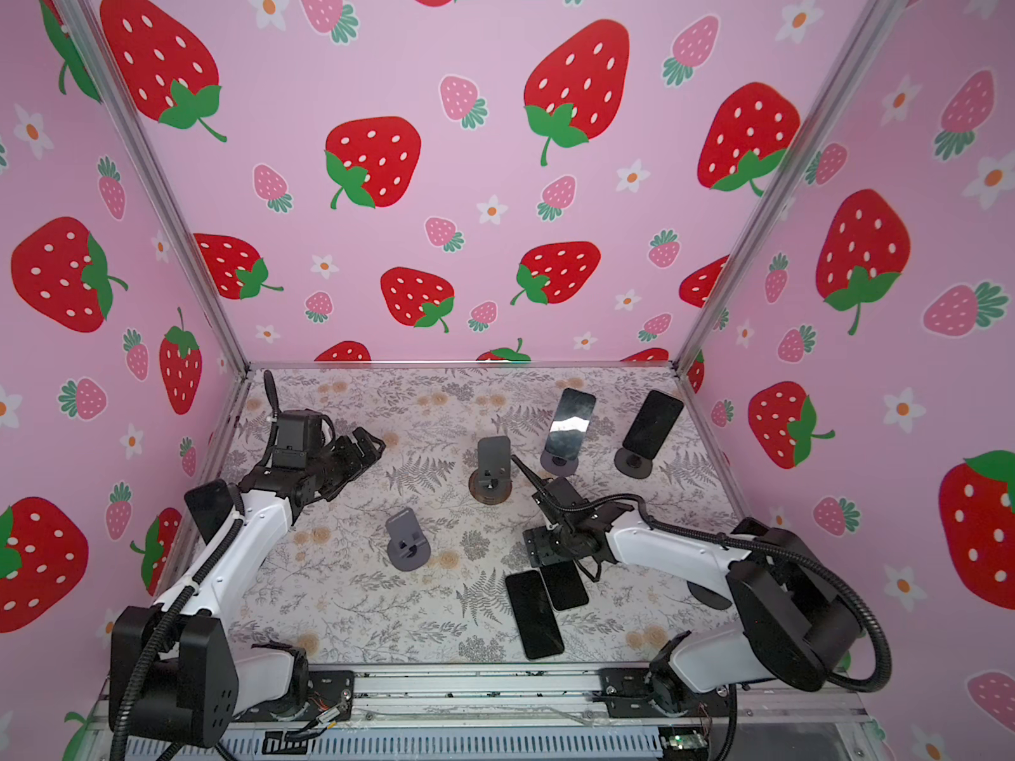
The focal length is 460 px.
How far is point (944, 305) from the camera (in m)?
0.614
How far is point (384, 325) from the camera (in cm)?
117.0
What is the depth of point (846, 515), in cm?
76.9
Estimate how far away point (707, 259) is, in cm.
104.5
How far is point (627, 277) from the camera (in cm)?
108.0
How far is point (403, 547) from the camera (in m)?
0.860
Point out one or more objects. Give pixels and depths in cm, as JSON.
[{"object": "grey stand", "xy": [408, 550], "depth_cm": 85.9}, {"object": "reflective phone blue edge", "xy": [568, 437], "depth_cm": 97.3}, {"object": "dark stand", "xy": [634, 465], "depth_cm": 103.8}, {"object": "grey stand under reflective phone", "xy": [558, 465], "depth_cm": 103.9}, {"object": "black phone far right stand", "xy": [658, 414], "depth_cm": 93.4}]
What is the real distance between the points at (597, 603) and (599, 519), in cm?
27.9
